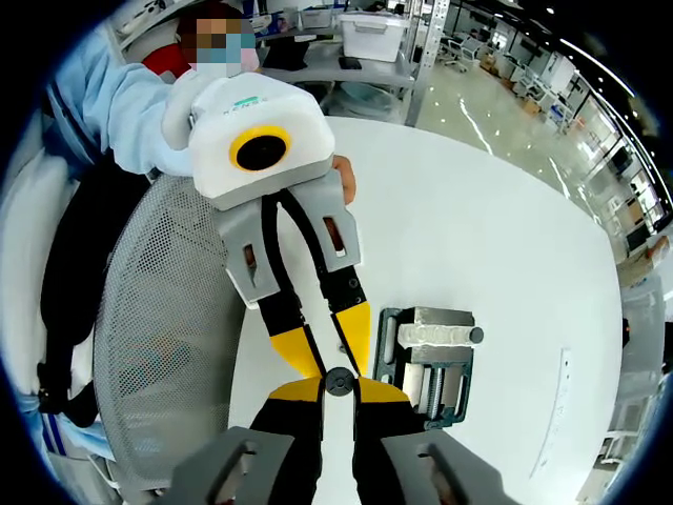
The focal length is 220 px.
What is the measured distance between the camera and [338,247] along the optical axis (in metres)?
0.135

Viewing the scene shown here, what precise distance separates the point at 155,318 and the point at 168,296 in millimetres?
34

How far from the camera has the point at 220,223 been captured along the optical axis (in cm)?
12.0

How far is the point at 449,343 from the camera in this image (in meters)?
0.213

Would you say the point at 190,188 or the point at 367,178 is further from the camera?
the point at 367,178

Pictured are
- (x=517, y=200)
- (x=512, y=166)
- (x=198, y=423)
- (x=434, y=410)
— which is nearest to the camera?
(x=434, y=410)

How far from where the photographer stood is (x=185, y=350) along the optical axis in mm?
233

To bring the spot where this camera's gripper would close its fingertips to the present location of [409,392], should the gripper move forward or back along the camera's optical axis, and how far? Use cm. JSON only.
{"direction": "forward", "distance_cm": 9.1}

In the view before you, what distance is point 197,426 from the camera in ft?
0.809

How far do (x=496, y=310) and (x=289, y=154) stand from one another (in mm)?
341

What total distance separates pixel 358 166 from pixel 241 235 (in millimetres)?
290

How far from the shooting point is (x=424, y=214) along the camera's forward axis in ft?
1.058

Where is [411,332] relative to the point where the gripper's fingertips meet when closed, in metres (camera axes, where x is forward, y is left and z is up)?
(0.094, -0.072, -0.007)

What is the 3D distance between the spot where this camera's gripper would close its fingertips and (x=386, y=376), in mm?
145

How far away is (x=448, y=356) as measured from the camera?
21.2 centimetres

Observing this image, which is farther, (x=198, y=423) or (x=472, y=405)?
(x=198, y=423)

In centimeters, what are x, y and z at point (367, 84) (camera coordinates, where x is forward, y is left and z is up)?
(101.5, -17.2, 112.9)

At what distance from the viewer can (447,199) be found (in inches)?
13.21

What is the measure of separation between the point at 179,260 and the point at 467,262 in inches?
15.61

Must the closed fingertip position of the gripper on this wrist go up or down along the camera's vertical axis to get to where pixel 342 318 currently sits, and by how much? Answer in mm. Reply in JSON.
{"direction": "up", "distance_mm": 32}

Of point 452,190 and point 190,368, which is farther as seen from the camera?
point 452,190

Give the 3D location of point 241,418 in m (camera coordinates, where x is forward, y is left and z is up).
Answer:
(0.218, 0.127, -0.194)

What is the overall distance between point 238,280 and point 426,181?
1.138 feet

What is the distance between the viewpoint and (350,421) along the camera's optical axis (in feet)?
0.734

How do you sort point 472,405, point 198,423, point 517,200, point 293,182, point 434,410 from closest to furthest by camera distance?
1. point 293,182
2. point 434,410
3. point 472,405
4. point 198,423
5. point 517,200

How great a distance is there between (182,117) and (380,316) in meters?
0.272

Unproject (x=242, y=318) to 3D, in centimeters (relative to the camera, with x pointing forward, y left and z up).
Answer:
(30.5, 14.6, -7.6)
